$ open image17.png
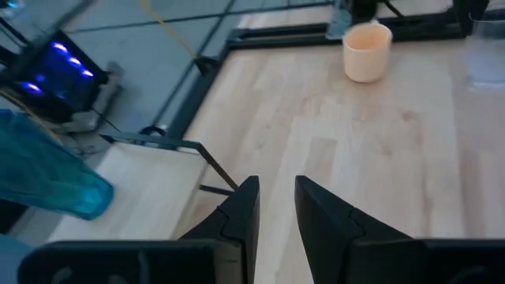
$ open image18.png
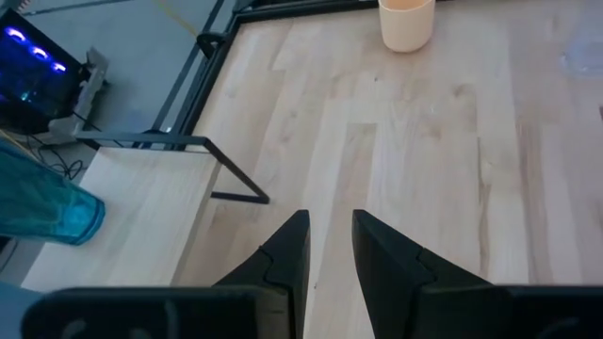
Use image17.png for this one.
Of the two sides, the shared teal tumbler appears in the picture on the left.
